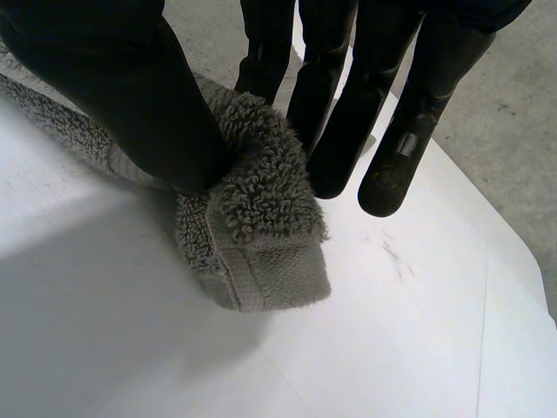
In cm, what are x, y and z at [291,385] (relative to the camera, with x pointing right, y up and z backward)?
(0.8, -8.6, -16.4)

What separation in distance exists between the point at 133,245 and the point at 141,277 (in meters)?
0.016

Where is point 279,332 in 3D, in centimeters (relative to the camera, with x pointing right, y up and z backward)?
(0.2, -6.5, -17.7)

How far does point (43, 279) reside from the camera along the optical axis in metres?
0.128

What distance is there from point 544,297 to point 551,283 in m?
0.138

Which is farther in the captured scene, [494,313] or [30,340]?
[494,313]

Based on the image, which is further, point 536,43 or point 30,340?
point 536,43

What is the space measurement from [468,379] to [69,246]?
0.277m

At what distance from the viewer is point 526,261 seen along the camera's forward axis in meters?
0.517

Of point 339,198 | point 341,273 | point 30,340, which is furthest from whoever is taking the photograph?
point 339,198

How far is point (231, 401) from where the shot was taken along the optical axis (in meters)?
0.144

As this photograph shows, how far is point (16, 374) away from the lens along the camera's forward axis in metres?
0.110

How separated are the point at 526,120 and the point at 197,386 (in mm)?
597

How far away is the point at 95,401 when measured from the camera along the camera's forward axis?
0.386ft

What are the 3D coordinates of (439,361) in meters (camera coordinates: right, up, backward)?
(0.117, -0.111, -0.242)

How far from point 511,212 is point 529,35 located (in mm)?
271

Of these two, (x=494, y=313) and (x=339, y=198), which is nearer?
(x=339, y=198)

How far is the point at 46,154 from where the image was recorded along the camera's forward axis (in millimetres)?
155

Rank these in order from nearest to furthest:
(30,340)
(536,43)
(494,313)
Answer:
(30,340) < (494,313) < (536,43)

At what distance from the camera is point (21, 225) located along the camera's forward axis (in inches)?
5.23

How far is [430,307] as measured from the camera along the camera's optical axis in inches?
10.72

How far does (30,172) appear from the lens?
0.146 metres

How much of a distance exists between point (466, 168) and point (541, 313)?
0.832ft
